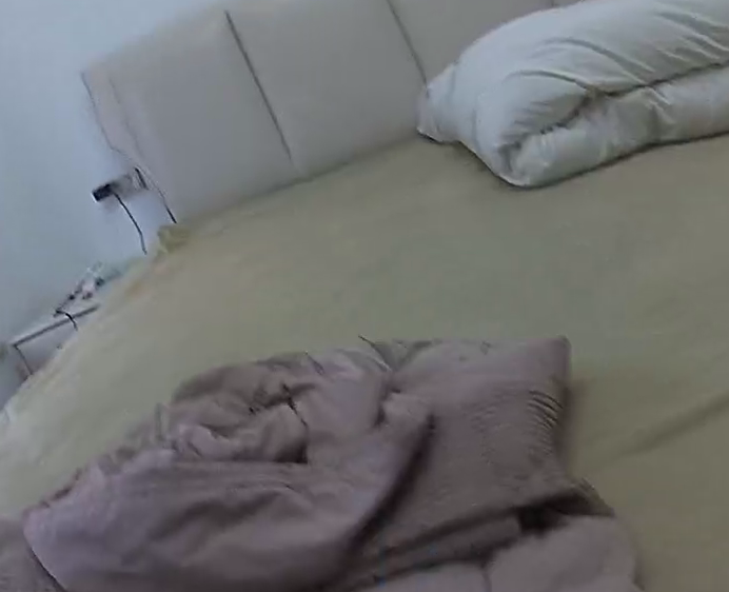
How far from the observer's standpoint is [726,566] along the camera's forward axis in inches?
11.39

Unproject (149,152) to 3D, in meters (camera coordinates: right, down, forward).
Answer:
(-0.669, -0.488, 1.993)

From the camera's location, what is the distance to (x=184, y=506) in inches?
14.20

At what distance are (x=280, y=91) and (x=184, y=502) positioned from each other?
1.697 metres

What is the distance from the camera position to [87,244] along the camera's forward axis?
2.230 m

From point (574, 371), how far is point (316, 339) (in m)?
0.343

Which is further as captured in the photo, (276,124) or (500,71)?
(276,124)

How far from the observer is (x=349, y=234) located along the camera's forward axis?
1.177m

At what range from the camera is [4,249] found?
6.819ft

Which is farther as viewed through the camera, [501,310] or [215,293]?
[215,293]

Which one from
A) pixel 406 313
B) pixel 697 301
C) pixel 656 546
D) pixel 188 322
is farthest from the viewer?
pixel 188 322

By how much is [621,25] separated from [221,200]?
1.343 metres

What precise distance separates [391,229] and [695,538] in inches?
33.16

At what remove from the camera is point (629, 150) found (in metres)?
1.061

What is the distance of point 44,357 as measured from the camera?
200.2 cm

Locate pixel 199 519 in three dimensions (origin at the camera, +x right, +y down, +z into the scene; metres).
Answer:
(-0.096, 0.130, 0.355)

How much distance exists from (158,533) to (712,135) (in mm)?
1128

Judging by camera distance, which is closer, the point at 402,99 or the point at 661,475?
the point at 661,475

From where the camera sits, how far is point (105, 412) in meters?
0.795

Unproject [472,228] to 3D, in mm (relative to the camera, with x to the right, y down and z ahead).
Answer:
(163, -106, 972)

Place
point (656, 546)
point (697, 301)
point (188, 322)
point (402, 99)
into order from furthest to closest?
point (402, 99)
point (188, 322)
point (697, 301)
point (656, 546)

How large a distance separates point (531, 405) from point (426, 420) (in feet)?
0.233

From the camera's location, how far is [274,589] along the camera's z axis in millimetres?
330
